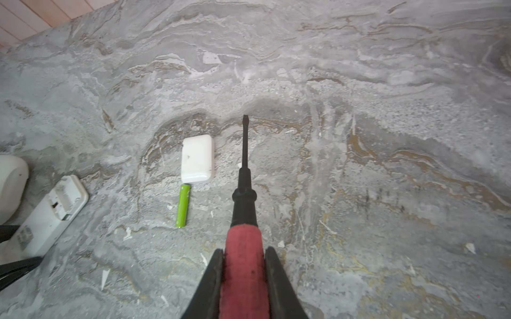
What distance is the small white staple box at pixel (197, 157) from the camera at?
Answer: 20.7 centimeters
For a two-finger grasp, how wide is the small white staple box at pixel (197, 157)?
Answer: 3.8 centimeters
